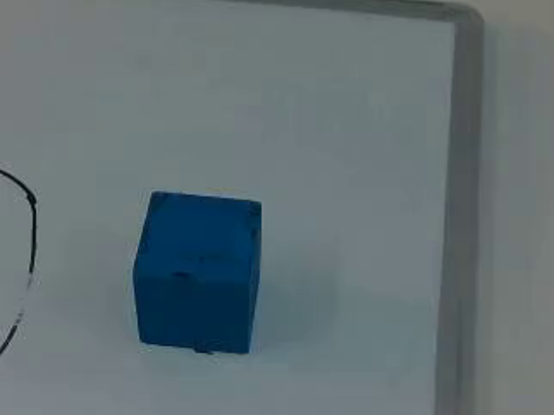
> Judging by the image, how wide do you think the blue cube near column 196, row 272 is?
The blue cube near column 196, row 272 is approximately 5 cm in width.
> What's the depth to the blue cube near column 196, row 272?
The camera is separated from the blue cube near column 196, row 272 by 43 cm.
